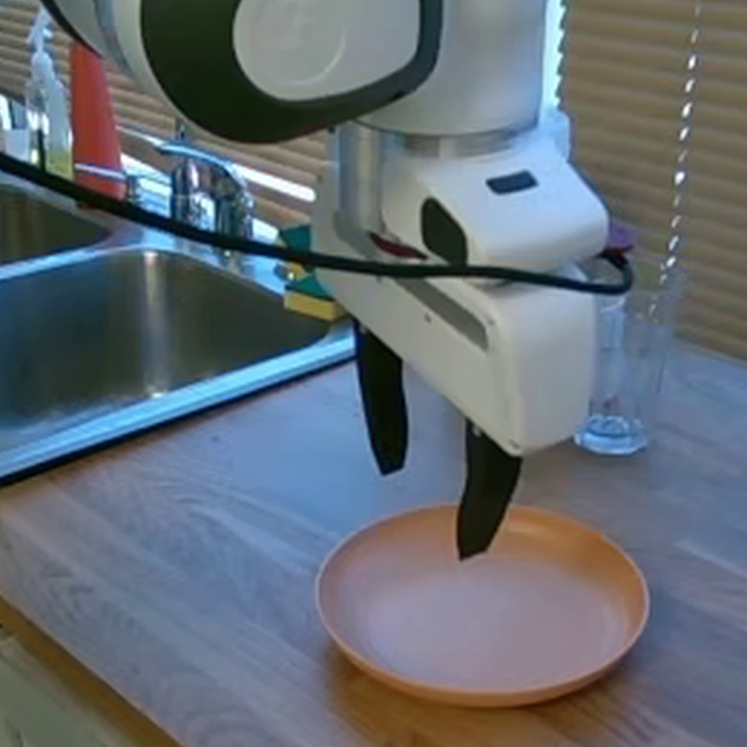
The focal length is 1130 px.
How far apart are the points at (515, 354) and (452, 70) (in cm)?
11.0
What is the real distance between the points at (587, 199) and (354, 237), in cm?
14.6
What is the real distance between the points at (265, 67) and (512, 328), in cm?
13.4
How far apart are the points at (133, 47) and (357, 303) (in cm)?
20.5
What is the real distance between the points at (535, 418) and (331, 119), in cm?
14.3
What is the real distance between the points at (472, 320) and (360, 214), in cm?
6.6
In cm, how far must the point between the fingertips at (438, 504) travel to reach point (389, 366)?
7.9
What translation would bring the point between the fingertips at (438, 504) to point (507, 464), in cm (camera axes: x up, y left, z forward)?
1.7, -3.1, -7.8
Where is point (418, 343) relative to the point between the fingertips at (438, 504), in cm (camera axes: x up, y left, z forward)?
7.3, 1.1, -8.2
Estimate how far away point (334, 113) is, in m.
0.40
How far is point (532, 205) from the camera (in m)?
0.44
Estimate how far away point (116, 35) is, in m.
0.40
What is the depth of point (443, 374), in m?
0.52
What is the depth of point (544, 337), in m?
0.45
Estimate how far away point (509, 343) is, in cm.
44.8
